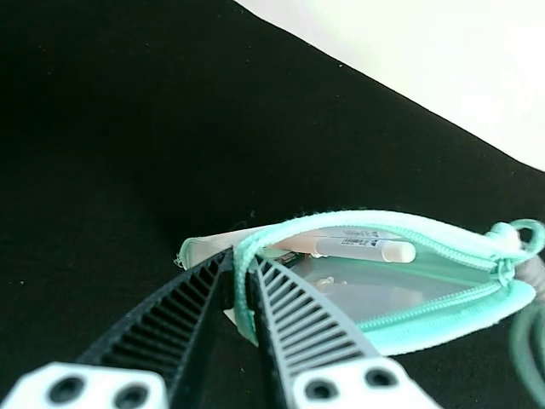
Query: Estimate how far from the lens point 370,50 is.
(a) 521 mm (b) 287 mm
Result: b
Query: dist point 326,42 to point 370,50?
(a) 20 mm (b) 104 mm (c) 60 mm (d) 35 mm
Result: d
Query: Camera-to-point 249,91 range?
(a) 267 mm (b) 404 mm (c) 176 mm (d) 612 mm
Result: a
